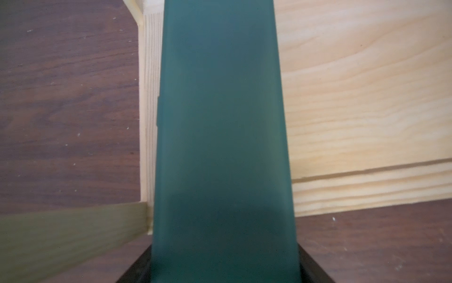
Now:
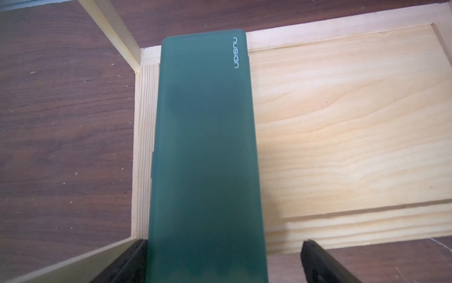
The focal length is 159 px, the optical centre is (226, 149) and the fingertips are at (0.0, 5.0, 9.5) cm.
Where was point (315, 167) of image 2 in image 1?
[349, 118]
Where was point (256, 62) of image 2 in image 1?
[278, 4]
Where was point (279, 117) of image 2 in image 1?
[305, 65]
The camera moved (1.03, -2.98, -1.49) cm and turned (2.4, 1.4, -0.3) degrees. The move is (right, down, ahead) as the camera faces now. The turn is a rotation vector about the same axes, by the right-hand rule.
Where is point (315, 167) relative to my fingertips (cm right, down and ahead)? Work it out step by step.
In image 1: (349, 118)
Lens distortion: small, but non-square pixels can throw off triangulation
Depth by eye ≈ 12.0 cm
Right of the camera ≈ 6.7 cm
Down from the camera ≈ 1.2 cm
From the fingertips = (right, down, depth) − fingertips = (6.7, 1.2, 12.0) − (0.0, 5.0, 9.5) = (6.7, -3.8, 2.5) cm
Between the fingers? no
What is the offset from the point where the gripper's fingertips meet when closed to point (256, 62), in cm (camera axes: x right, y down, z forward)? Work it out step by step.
In image 1: (278, 4)
Lens distortion: small
With the camera's turn undone = (278, 4) rotated by (-2.4, -1.4, 0.3) degrees = (273, 17)
Parallax in y = 17 − 62 = -45 px
Pixels from centre = 17 − 149 = -132 px
Depth = (focal length × move down − pixels from centre × move ahead) ÷ parallax = (159 × (-2.98) − (-132) × (-1.49)) ÷ (-45) = (-473.82 − 196.68) ÷ (-45) = -670.5 ÷ (-45) = 14.9 cm
Right of the camera ≈ 2.9 cm
Down from the camera ≈ -7.7 cm
From the fingertips = (right, down, depth) − fingertips = (2.9, -7.7, 14.9) − (0.0, 5.0, 9.5) = (2.9, -12.7, 5.4) cm
Between the fingers? no
